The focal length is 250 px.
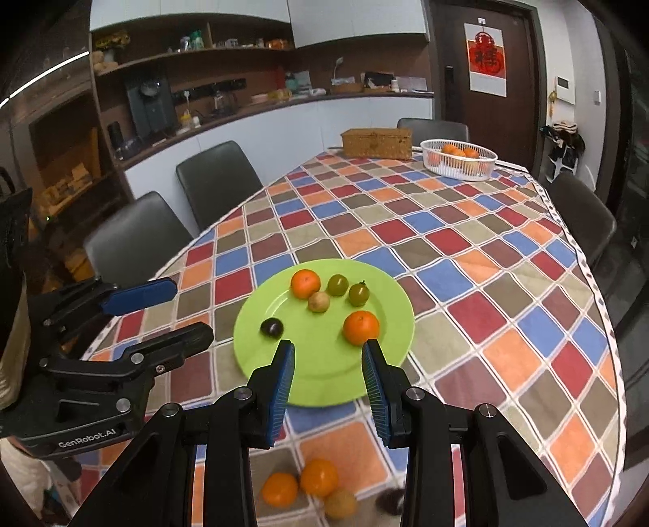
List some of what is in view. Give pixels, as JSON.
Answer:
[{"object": "brownish fruit", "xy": [339, 503]}]

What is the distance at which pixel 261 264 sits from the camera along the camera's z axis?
43.0 centimetres

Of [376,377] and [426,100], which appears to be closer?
[376,377]

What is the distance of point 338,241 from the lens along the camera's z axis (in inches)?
17.60

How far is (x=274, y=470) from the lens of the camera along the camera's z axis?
0.606 feet

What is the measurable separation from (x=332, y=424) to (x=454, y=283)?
255 millimetres

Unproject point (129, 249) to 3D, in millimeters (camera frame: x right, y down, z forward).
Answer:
(-688, -101, 660)

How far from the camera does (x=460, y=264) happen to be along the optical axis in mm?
360

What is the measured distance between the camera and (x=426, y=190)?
579 mm

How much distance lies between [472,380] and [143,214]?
100.6 centimetres

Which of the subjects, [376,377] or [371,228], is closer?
[376,377]

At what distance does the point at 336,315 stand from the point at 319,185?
1.571 ft

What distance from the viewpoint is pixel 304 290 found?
327 millimetres

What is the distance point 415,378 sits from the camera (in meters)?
0.242

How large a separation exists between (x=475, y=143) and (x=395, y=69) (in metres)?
0.940

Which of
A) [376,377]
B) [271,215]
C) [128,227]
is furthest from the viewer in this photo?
[128,227]

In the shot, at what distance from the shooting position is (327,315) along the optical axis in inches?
12.59

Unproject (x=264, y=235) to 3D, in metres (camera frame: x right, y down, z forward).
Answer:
(-0.133, -0.091, 0.505)
